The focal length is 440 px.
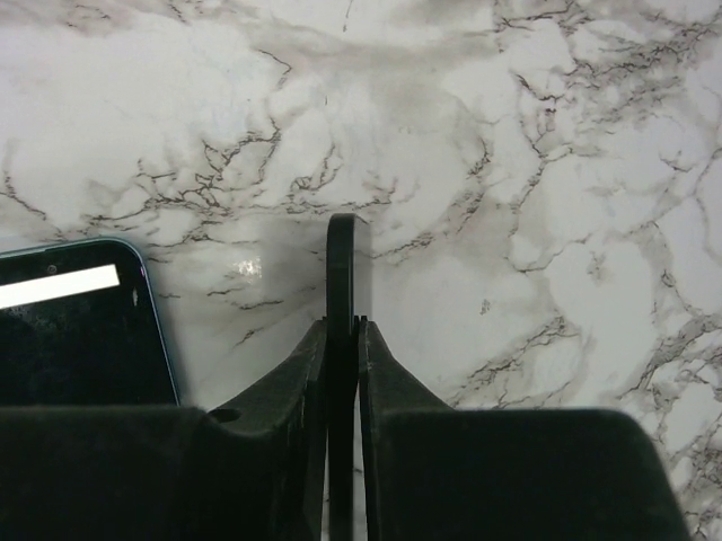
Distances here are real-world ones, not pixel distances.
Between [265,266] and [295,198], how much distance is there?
1.20 inches

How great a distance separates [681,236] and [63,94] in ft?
1.084

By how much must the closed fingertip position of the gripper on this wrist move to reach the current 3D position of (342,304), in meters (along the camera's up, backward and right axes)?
(0.010, 0.016, 0.000)

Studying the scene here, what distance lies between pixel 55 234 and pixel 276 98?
96 millimetres

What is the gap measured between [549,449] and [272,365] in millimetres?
163

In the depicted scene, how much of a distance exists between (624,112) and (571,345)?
0.137 metres

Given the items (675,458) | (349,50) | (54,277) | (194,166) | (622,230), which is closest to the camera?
(54,277)

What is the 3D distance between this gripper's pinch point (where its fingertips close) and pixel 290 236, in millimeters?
56

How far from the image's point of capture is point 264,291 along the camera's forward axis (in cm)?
18.2

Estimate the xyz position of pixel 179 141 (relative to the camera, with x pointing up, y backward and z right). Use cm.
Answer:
(5.0, -16.7, -7.0)

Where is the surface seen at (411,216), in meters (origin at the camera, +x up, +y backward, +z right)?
(0.026, -0.205, 0.022)

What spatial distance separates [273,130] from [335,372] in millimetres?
105

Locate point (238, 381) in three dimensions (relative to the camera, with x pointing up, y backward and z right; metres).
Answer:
(-0.044, -0.180, -0.051)

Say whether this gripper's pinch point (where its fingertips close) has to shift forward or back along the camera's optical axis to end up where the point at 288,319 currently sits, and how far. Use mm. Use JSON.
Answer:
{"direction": "forward", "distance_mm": 37}

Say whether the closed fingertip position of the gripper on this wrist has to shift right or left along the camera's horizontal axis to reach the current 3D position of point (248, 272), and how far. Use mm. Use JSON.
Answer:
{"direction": "left", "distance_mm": 40}

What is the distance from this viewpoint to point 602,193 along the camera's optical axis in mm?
249

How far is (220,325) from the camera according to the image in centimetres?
17.6

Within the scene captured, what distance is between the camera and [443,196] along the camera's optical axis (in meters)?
0.211

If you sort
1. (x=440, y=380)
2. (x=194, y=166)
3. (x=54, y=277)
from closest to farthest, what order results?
(x=54, y=277) < (x=194, y=166) < (x=440, y=380)

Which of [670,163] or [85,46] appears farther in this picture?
[670,163]

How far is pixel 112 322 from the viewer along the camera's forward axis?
0.154 metres

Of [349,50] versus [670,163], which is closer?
[349,50]

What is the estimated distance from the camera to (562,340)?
24.3cm

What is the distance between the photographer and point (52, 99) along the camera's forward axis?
0.497 feet

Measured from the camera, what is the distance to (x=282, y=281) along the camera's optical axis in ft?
0.605

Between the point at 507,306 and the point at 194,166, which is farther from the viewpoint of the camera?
the point at 507,306

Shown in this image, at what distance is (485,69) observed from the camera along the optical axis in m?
0.216
